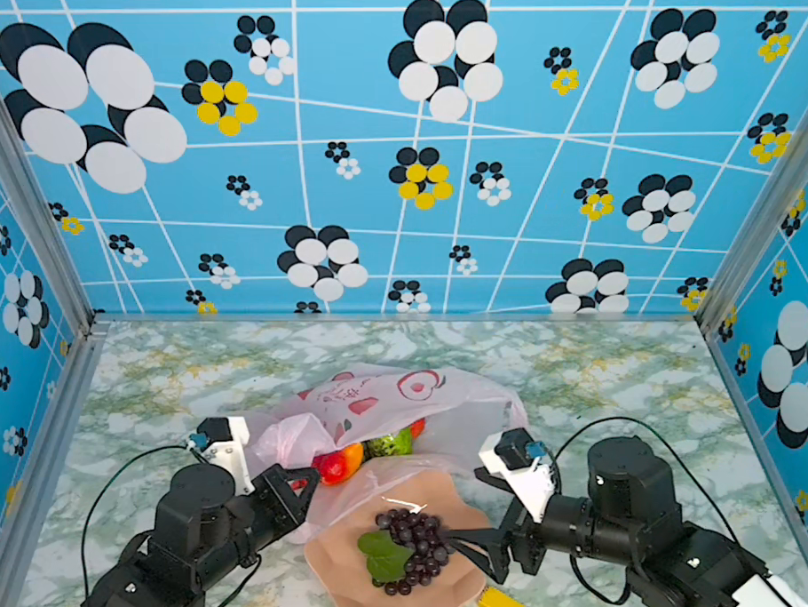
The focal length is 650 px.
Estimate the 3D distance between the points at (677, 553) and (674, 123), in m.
0.690
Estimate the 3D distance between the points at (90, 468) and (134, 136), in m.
0.517
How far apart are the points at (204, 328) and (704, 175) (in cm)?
88.6
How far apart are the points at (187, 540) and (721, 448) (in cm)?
87.8
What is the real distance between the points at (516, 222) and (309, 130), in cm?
38.3
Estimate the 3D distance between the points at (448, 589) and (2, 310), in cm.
78.8
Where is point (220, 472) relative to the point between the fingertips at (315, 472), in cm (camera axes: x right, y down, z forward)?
-7.6, -2.4, -16.6
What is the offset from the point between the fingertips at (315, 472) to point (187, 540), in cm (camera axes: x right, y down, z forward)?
-9.6, 2.7, -20.7
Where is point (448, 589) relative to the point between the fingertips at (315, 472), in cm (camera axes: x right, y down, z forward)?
17.1, 17.3, 11.2
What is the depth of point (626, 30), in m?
0.874
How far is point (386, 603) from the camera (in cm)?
86.8
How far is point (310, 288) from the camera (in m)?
1.223
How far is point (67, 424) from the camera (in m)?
1.105
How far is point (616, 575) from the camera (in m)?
0.912
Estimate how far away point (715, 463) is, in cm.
102.8
